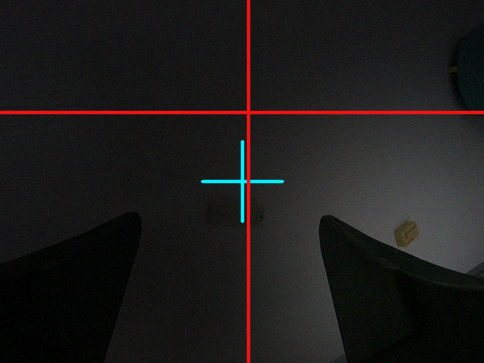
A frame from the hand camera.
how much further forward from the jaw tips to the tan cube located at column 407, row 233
about 0.12m
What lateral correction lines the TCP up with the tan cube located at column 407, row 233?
right by 0.23m
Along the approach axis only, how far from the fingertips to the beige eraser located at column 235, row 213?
about 0.07m
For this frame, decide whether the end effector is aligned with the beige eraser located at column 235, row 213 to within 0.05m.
no
